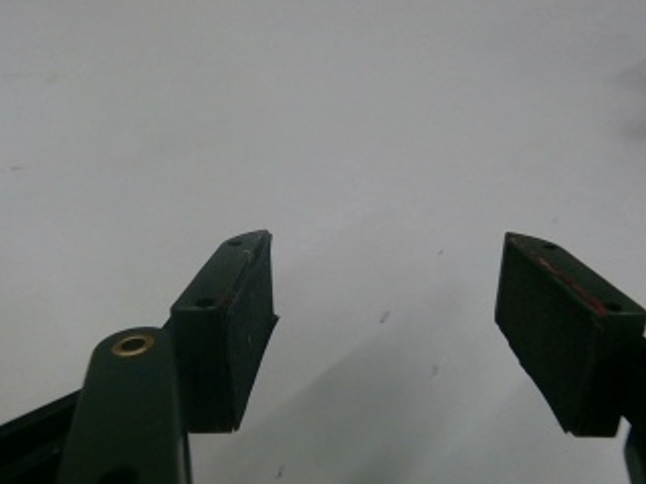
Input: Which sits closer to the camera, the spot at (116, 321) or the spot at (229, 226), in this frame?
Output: The spot at (116, 321)
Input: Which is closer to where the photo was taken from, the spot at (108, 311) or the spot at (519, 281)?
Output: The spot at (519, 281)
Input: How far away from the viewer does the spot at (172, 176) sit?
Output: About 18.0 cm
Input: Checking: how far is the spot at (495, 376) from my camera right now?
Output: About 12.8 cm
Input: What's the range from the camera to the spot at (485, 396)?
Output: About 12.4 cm
